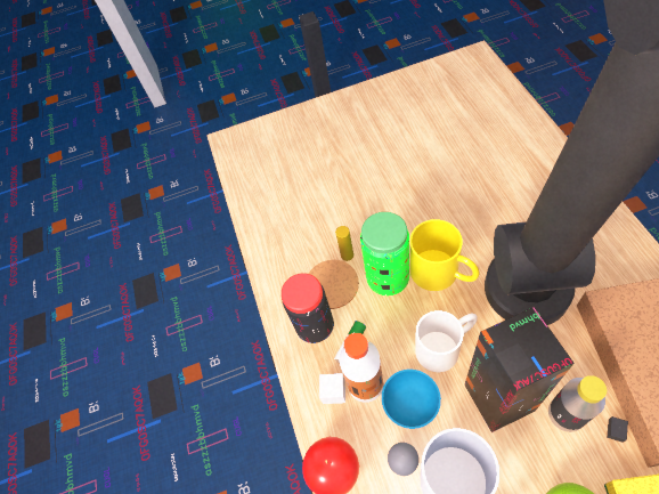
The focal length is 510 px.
- Could you check which is nearer to the camera, the jar @ (385,252) or the mug @ (437,248)?
- The jar.
- From where this photo was taken, how far away is the cylinder @ (344,243)?
- 851 millimeters.
- What's the depth to the coaster @ (336,282)?
- 878 millimeters.
- Find the difference in distance from the camera, the spot at (292,340) versus the spot at (629,366).
- 141 millimeters.
- the spot at (173,191) further from lens than the spot at (420,404)
(Y/N)
- Y.
- Can you tell how far the spot at (609,272) is from the camera?
- 825 millimeters.
- Let me check the distance from the coaster @ (336,282) to the mug @ (437,248).
- 182 millimeters.
- Tell me which of the spot at (283,351) and the spot at (640,147) sits nearer to the lens.
- The spot at (640,147).
